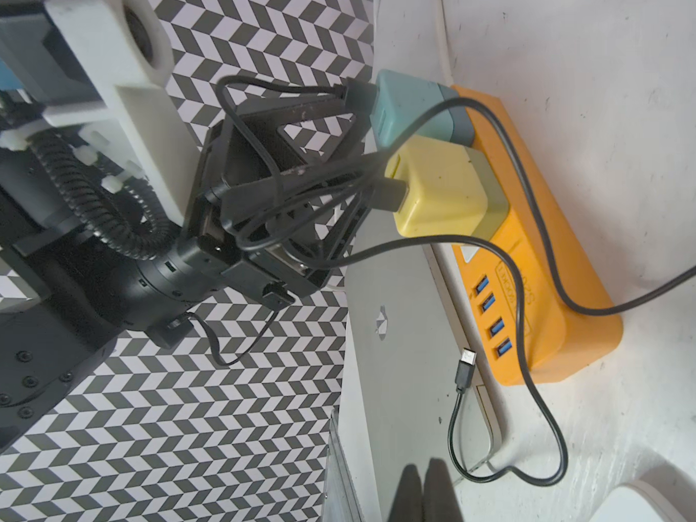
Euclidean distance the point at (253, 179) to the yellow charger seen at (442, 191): 10 cm
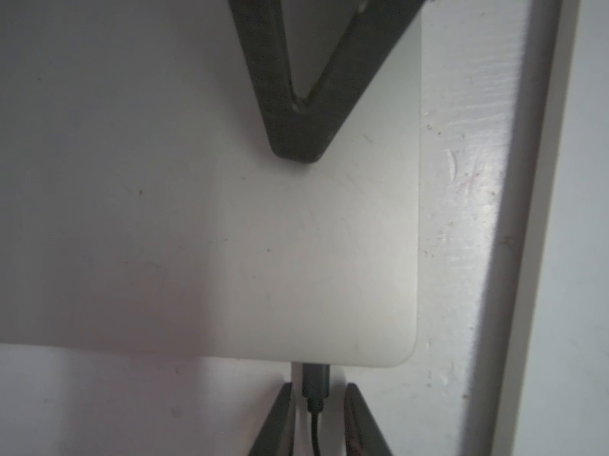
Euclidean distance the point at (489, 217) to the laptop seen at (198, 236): 11 cm
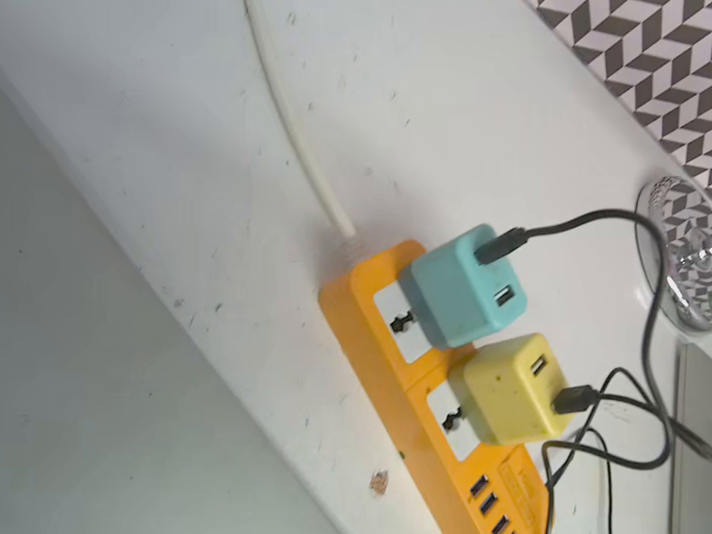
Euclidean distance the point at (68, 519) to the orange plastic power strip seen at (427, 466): 15 cm
